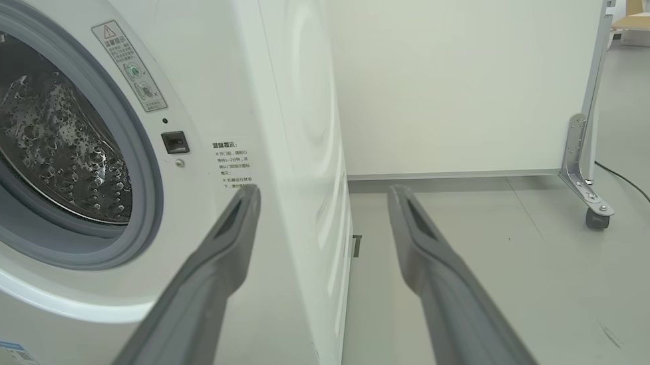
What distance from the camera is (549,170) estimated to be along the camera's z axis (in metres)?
0.894

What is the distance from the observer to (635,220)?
2.579 ft

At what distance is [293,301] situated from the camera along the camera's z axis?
1.167ft

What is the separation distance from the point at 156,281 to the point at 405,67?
2.347 feet

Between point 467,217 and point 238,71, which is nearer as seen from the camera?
point 238,71

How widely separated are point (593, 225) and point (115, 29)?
0.981 meters

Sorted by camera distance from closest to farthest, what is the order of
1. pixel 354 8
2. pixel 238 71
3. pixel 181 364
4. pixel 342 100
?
pixel 181 364
pixel 238 71
pixel 354 8
pixel 342 100

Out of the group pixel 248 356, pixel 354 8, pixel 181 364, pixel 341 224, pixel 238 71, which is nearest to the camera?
pixel 181 364

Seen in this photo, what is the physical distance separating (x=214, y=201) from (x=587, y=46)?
89.2 cm

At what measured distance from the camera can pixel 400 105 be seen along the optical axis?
2.826 ft

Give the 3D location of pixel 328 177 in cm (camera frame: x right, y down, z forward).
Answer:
(0.3, -0.9, 53.6)

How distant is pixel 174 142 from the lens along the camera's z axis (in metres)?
0.292

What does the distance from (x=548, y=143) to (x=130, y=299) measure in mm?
982

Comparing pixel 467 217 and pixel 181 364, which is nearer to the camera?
pixel 181 364

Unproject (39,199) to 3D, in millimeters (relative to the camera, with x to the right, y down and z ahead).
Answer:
(-425, 24, 452)

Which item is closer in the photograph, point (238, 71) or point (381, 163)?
point (238, 71)

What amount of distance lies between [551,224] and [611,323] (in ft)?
0.930

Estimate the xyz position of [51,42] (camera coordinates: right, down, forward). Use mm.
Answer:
(-231, -119, 259)

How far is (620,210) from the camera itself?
0.825 meters

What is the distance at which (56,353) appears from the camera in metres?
0.485

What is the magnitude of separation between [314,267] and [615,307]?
60.2 cm

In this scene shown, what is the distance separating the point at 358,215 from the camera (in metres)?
0.938

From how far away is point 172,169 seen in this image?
1.006 ft
